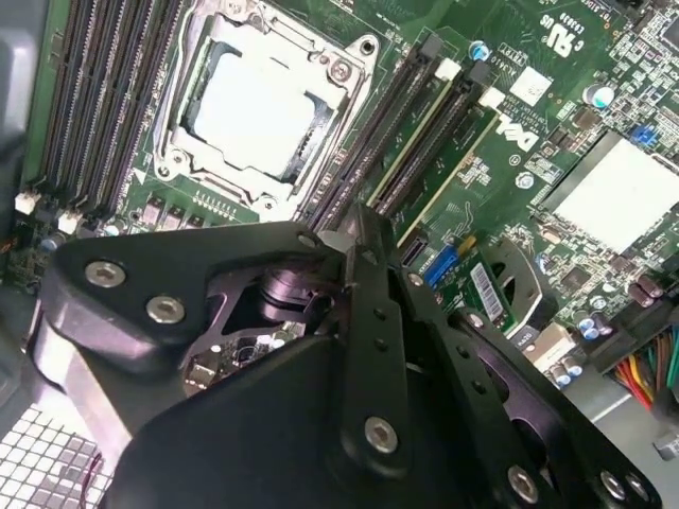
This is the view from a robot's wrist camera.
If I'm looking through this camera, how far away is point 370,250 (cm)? Close to 13.5 cm.
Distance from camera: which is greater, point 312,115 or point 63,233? point 63,233
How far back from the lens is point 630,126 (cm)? Somewhere near 18.0 cm.
